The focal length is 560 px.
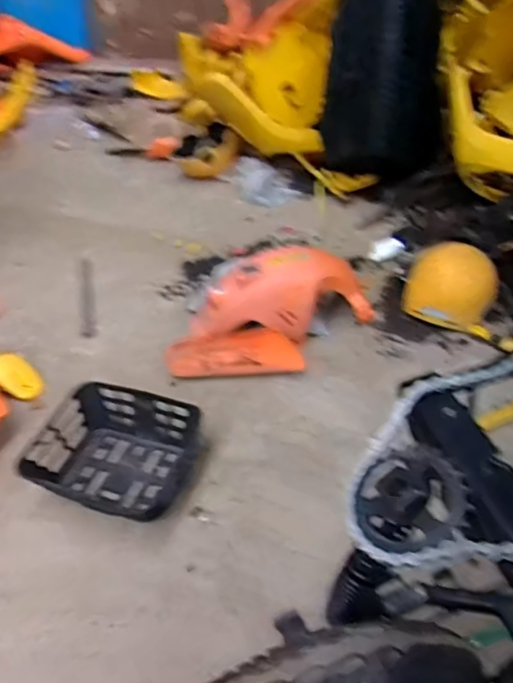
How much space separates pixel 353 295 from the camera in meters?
1.41

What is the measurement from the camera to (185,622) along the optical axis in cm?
93.6

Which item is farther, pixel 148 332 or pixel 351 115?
pixel 351 115

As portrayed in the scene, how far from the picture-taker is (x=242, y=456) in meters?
1.23

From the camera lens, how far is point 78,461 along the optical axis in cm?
118.2

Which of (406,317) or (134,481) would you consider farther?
(406,317)

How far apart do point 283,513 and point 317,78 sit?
1398 millimetres

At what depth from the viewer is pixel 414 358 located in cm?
133.6

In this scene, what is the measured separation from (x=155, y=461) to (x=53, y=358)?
1.532 ft

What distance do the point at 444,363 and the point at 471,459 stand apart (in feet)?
3.02

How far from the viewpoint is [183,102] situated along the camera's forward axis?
7.330 feet

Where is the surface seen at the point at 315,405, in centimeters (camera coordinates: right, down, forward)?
(13.4, 14.6, 127.5)

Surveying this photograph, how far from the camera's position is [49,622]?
96.2 cm

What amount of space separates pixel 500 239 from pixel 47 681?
1315 mm

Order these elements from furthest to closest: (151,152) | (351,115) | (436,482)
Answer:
(151,152), (351,115), (436,482)

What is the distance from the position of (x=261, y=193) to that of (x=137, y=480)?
110.0 centimetres

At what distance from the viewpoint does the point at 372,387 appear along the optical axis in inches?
51.06

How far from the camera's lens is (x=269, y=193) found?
72.77 inches

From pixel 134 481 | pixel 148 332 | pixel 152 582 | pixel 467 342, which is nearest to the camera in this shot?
pixel 152 582

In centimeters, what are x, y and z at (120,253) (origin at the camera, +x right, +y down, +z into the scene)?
(-43.4, -28.0, 178.0)

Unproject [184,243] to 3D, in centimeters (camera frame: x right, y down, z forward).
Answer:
(-23.0, -31.2, 178.7)

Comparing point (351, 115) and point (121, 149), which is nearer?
point (351, 115)

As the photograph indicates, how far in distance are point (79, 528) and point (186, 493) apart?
22.0 cm
